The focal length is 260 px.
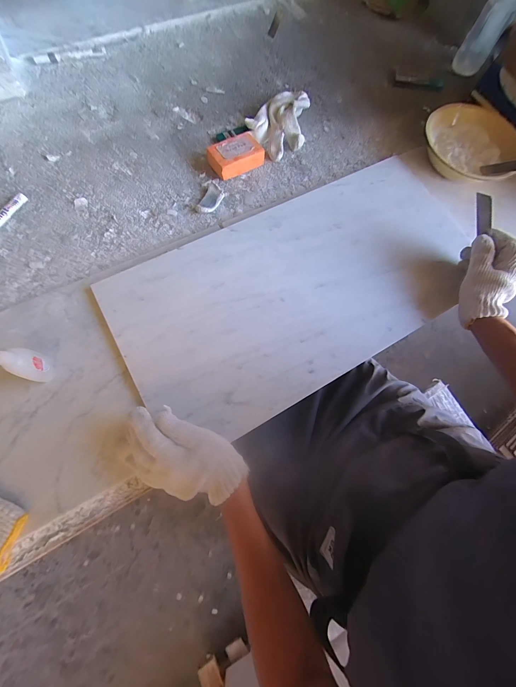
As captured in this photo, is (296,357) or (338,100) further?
(338,100)

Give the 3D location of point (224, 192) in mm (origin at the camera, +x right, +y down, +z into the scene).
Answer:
(-62, -275, 476)

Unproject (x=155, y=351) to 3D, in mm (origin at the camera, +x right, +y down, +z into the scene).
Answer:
(-148, 11, 375)

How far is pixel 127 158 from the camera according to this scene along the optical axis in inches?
19.67

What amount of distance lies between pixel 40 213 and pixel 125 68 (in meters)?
0.41

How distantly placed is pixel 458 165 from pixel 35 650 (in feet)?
6.14

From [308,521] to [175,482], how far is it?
0.733 feet

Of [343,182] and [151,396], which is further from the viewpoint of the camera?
[343,182]

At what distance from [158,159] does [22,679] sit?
1620 millimetres

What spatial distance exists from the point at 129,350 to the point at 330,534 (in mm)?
378

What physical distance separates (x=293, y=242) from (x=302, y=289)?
0.279 ft

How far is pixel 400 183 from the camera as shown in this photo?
482 mm

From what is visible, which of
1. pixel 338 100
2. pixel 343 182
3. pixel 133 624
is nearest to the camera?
pixel 343 182

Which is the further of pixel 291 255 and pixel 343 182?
pixel 343 182

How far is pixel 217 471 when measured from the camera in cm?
30.0

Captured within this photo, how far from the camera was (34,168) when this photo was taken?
0.48 m

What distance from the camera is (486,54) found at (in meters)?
0.60

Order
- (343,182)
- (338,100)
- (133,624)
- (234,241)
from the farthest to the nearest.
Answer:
(133,624)
(338,100)
(343,182)
(234,241)

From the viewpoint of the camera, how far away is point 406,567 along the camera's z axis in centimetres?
21.0

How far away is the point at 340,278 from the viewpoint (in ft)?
1.40

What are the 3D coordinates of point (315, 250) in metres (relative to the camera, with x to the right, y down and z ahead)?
(0.097, -0.157, 0.439)

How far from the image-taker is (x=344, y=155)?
1.734ft

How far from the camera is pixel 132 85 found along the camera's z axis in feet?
1.84
